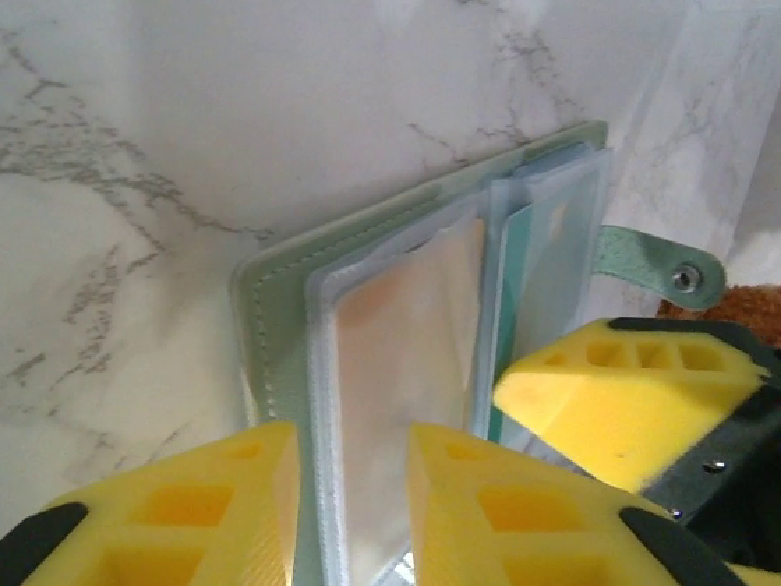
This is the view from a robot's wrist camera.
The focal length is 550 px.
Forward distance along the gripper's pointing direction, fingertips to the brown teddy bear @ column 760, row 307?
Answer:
27.1 cm
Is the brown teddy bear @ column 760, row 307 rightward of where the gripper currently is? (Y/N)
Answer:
Y
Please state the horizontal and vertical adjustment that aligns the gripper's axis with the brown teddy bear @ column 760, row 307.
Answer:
29.6 cm to the right / 13.9 cm down
